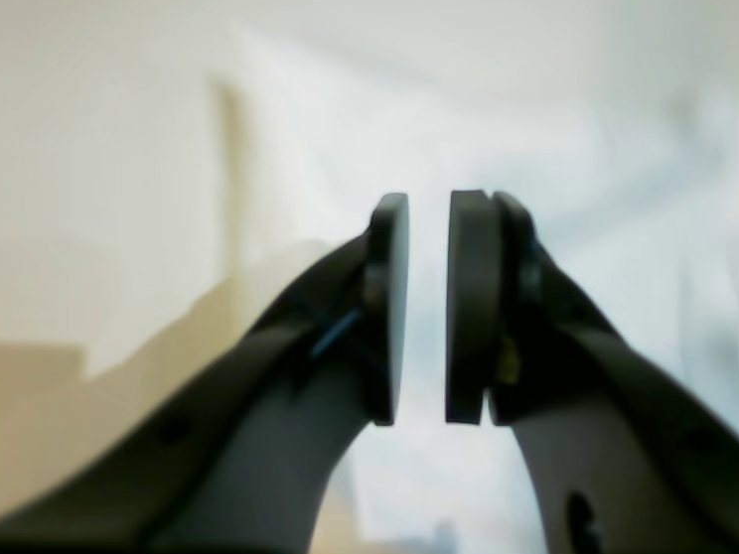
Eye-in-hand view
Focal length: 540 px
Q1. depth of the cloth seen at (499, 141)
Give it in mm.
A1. The estimated depth of the cloth seen at (499, 141) from the camera is 222 mm.

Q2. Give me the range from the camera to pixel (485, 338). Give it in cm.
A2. The distance from the camera to pixel (485, 338) is 9.3 cm.

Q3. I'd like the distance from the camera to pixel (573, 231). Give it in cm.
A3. In camera coordinates, pixel (573, 231) has a depth of 22.7 cm.

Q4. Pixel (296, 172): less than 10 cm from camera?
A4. No.

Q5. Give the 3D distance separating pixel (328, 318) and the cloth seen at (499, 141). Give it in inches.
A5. The straight-line distance between pixel (328, 318) and the cloth seen at (499, 141) is 6.3 in.

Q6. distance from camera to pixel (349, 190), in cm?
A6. Measured from the camera, pixel (349, 190) is 21.2 cm away.

